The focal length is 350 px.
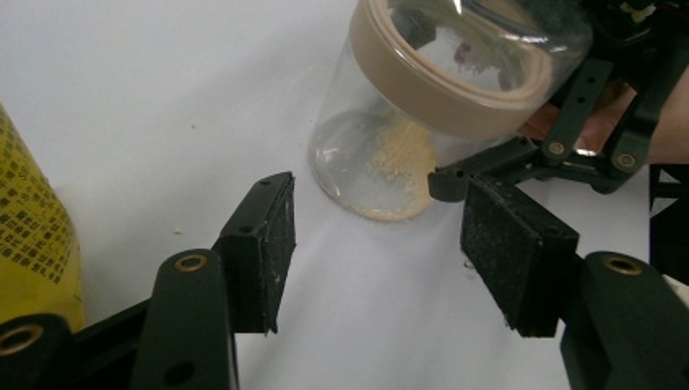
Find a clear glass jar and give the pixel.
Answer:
(382,153)

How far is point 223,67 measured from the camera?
20.5 cm

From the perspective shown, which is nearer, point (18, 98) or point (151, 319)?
point (151, 319)

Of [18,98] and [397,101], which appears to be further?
[18,98]

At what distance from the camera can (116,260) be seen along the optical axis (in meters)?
0.142

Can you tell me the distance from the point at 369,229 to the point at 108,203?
12.1cm

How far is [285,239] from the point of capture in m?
0.095

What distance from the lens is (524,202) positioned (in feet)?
0.270

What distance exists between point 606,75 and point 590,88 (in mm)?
10

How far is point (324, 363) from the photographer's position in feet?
0.480

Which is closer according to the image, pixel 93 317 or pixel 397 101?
pixel 397 101

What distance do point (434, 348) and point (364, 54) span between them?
132mm

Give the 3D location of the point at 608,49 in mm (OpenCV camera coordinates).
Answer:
(110, -60, 145)

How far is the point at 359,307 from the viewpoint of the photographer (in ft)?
0.531

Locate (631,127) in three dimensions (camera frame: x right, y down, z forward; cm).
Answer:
(10.2, -2.4, 12.4)

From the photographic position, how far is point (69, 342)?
5.5 cm

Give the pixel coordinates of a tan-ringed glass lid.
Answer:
(454, 73)

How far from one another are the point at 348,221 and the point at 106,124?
0.415 ft

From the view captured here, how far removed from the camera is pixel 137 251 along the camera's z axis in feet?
0.478
